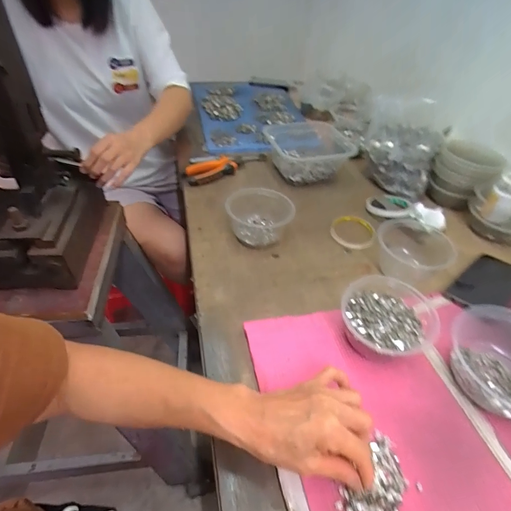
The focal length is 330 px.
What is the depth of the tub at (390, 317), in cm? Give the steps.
Opposite edges: (341, 317), (439, 317)
Real size ≈ 12.6 cm
Size in the image = 439 - 341 = 98 px
Distance from the camera = focal length · real size / size in the image = 330 · 12.6 / 98 = 42.4 cm
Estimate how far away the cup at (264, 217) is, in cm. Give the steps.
Opposite edges: (225, 211), (295, 211)
Real size ≈ 12.1 cm
Size in the image = 295 - 225 = 70 px
Distance from the camera = focal length · real size / size in the image = 330 · 12.1 / 70 = 57.0 cm
